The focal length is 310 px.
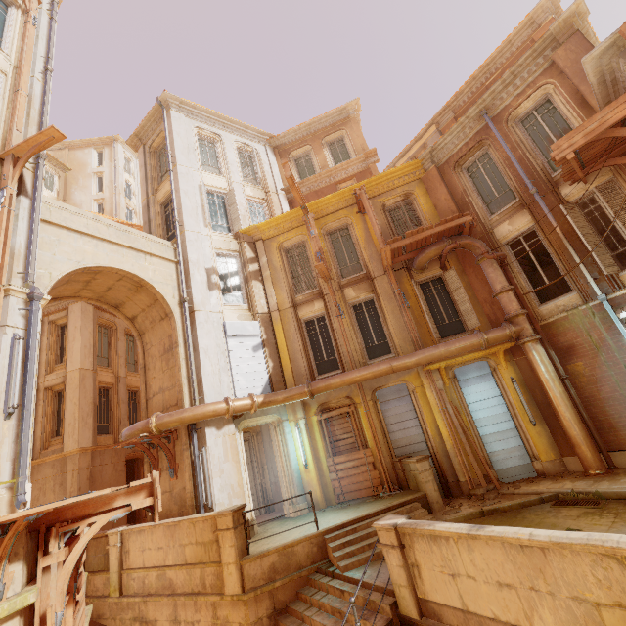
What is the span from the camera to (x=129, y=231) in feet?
38.6

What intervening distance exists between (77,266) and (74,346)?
923cm

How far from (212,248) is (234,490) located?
32.0 feet

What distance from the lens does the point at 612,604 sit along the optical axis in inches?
143

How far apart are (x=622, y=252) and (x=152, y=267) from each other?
20900mm

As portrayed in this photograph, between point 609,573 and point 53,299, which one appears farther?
point 53,299

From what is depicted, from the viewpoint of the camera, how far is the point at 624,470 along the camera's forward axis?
859 centimetres

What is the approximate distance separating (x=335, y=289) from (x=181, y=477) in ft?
29.7

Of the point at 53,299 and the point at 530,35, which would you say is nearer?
the point at 53,299

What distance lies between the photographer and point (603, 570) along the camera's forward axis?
370cm

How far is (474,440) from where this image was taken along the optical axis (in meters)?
10.7

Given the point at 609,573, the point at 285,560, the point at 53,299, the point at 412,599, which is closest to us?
the point at 609,573

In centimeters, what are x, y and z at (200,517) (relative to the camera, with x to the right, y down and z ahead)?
(-321, 582, 889)

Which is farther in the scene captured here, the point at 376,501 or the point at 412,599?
the point at 376,501

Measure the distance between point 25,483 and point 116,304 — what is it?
7.78 metres

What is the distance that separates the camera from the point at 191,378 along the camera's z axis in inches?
439

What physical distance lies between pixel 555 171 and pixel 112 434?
2357 cm

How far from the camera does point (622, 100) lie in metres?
7.18

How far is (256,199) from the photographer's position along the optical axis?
17391 millimetres

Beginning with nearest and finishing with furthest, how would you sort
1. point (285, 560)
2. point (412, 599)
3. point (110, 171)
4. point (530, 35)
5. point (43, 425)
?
point (412, 599) < point (285, 560) < point (530, 35) < point (43, 425) < point (110, 171)

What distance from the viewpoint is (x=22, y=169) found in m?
8.00

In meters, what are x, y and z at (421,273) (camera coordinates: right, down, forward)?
(4.49, -1.64, 12.99)

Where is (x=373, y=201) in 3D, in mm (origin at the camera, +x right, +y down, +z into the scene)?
(2787, -5188, 14500)
